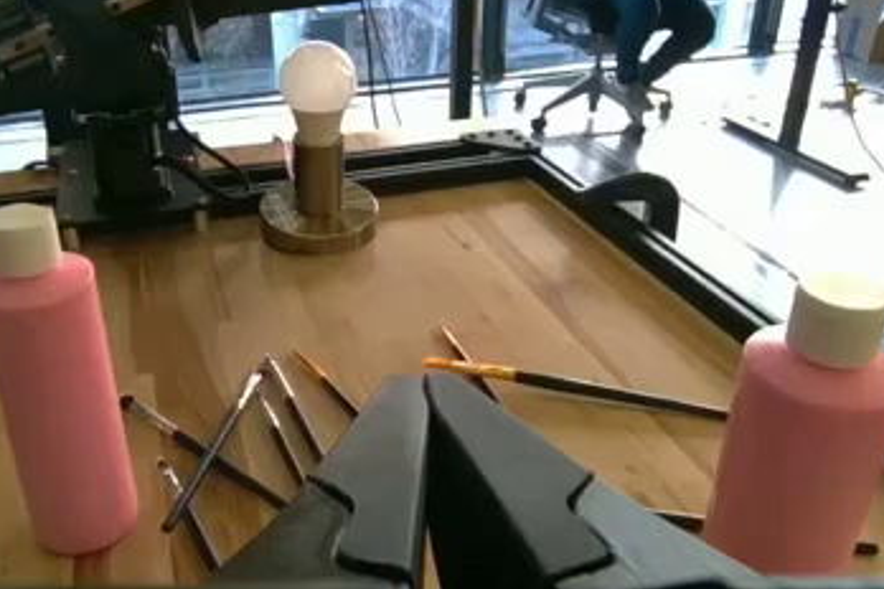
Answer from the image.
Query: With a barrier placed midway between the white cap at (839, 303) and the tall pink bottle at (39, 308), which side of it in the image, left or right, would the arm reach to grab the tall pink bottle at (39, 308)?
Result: left
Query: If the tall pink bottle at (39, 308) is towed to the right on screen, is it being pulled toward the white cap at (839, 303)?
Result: yes
